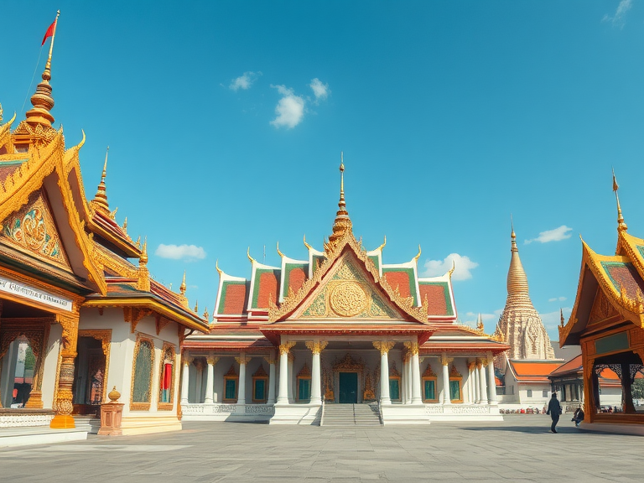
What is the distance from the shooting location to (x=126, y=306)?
49.3 feet

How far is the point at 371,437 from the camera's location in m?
15.3

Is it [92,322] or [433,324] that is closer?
[92,322]

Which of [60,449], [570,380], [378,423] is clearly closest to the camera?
[60,449]

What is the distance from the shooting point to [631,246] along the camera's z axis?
17604 mm

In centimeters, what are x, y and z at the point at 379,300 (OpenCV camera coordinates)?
(260, 267, 2516)

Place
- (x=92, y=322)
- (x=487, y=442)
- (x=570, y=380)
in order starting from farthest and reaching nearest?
(x=570, y=380)
(x=92, y=322)
(x=487, y=442)

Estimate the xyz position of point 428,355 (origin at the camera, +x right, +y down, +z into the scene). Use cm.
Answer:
(598, 644, 3130)

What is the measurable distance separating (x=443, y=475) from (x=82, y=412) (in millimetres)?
12951

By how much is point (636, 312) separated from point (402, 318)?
11215mm

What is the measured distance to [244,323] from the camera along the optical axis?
3375cm

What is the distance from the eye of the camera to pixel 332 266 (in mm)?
25921

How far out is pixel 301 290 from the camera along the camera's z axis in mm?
25253

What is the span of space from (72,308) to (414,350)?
15916mm

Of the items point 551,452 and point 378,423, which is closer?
point 551,452

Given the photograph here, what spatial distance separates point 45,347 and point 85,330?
1.38 m

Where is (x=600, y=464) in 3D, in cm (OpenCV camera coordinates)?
(396, 318, 782)

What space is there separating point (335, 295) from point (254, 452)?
15414 mm

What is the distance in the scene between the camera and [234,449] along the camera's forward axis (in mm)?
11014

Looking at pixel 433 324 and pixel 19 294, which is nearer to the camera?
pixel 19 294

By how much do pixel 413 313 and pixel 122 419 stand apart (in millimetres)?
13649

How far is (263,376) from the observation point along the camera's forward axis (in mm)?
31120

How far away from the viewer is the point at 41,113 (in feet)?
64.2
